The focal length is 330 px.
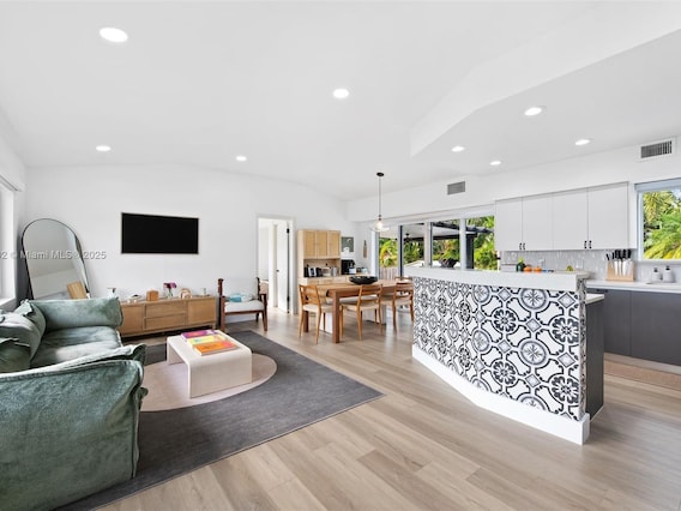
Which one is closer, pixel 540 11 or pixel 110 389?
pixel 110 389

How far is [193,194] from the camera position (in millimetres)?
5803

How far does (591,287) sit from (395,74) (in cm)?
340

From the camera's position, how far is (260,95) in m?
3.18

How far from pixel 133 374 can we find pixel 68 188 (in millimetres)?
4466

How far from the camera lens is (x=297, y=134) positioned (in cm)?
430

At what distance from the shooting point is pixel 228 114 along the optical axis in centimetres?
362

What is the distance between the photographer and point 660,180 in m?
3.83

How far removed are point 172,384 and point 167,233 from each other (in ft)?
10.1

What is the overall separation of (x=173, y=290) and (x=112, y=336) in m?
2.12

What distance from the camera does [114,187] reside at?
5139 mm

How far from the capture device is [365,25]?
2.25 m

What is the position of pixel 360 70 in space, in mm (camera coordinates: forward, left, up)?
(2784, -162, 1559)

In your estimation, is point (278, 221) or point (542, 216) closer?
point (542, 216)

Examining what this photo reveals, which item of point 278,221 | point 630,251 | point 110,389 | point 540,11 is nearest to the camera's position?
point 110,389

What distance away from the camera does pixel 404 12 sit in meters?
2.15

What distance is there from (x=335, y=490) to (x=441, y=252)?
5.48 metres

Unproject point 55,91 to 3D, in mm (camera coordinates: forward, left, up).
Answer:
(2822, 2470, 1417)

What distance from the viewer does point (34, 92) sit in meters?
2.80

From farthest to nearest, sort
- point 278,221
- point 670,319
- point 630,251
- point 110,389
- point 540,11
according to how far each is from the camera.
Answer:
point 278,221, point 630,251, point 670,319, point 540,11, point 110,389

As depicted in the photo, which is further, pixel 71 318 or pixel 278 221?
pixel 278 221

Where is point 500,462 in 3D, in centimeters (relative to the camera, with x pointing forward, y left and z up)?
(204, -98, -127)

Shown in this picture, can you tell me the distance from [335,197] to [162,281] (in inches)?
164
